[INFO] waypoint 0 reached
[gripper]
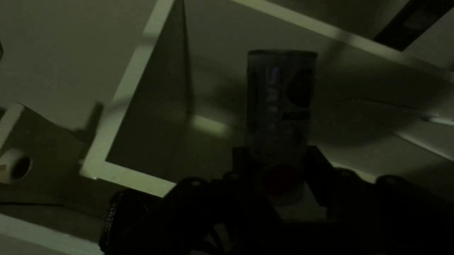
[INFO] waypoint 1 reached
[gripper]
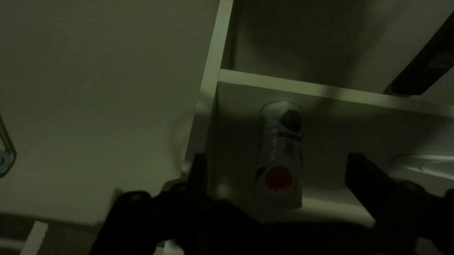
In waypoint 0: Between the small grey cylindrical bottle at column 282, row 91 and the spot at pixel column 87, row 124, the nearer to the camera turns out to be the small grey cylindrical bottle at column 282, row 91.
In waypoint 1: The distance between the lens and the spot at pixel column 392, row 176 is 37.3 cm.
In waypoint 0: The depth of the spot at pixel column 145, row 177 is 19.4 cm.
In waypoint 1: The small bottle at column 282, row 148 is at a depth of 22.2 cm.
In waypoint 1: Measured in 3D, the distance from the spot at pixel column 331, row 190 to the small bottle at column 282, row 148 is 31.9 cm.
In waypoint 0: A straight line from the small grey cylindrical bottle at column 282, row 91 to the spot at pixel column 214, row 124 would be 46.3 cm long.
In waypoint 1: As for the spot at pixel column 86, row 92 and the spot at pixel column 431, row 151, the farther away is the spot at pixel column 86, row 92.
